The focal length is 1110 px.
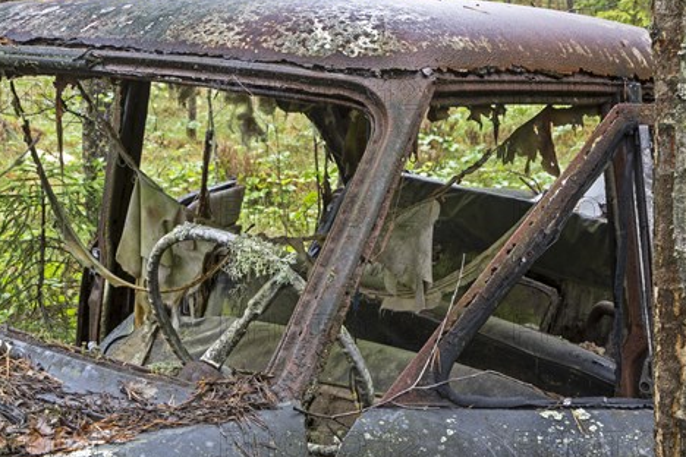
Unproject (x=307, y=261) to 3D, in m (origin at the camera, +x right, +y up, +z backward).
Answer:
(-0.11, -0.10, -3.51)

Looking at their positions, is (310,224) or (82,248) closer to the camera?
(82,248)

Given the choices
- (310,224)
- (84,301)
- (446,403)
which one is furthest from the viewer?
(310,224)

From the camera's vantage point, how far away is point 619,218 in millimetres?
2780

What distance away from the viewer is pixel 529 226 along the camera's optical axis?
8.12 ft

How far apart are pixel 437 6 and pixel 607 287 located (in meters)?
2.21

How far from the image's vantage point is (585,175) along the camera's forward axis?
2.56 m

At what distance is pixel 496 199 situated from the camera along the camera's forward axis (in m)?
5.27

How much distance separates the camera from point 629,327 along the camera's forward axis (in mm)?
2760

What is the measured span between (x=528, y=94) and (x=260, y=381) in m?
1.17

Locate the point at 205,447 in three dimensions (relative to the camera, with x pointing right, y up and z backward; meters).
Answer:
(-0.26, -0.41, -2.07)

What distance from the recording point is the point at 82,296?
187 inches

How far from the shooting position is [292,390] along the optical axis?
225 cm

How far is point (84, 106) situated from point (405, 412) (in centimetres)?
834

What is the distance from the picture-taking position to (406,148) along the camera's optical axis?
2559 mm

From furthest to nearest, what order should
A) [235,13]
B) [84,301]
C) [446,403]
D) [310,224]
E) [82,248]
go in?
[310,224] > [84,301] > [82,248] > [235,13] > [446,403]

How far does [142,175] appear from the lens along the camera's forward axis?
4101mm

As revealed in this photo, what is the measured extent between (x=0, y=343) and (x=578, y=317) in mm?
2921

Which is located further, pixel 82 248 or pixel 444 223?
pixel 444 223

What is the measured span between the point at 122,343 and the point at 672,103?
2.14 m

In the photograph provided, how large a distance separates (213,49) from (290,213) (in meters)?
6.83

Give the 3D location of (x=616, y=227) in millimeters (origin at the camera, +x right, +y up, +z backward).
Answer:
(716, 2, -2892)

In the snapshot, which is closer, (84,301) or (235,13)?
(235,13)
